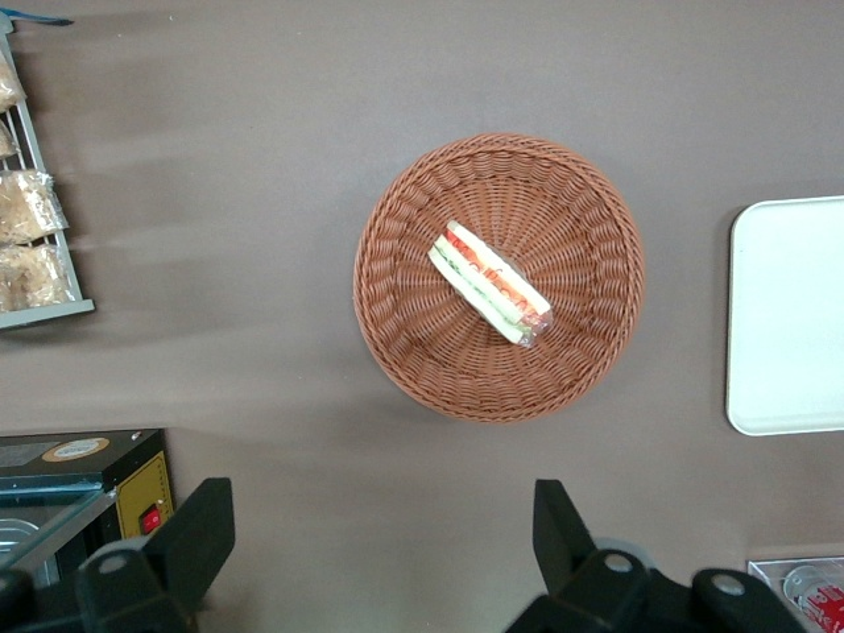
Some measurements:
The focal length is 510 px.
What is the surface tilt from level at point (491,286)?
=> 42°
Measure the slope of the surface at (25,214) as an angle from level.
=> 4°
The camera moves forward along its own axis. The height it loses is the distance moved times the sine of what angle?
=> 81°
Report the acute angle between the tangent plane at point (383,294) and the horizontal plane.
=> 55°
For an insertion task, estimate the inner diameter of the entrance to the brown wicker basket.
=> 0.274 m
